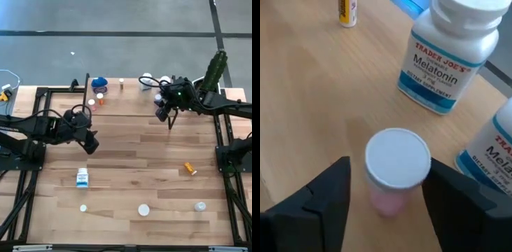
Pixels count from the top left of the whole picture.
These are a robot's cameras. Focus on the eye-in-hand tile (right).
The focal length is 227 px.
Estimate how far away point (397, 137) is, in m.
0.09
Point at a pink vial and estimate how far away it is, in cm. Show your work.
Position in the image: (397, 168)
Edges: (366, 172), (428, 172)
Size in the image = 428 - 366 = 62 px
Real size: about 2.4 cm
Depth = focal length * real size / size in the image = 227 * 2.4 / 62 = 8.8 cm
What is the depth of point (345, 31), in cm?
22.1
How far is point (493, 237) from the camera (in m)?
0.05
